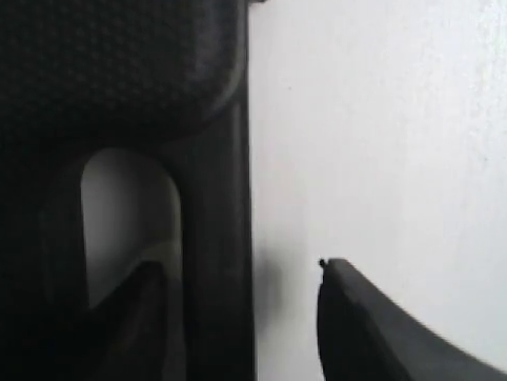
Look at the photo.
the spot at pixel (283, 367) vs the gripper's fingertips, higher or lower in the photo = Lower.
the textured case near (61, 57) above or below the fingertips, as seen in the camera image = Above.
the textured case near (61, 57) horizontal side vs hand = Left.
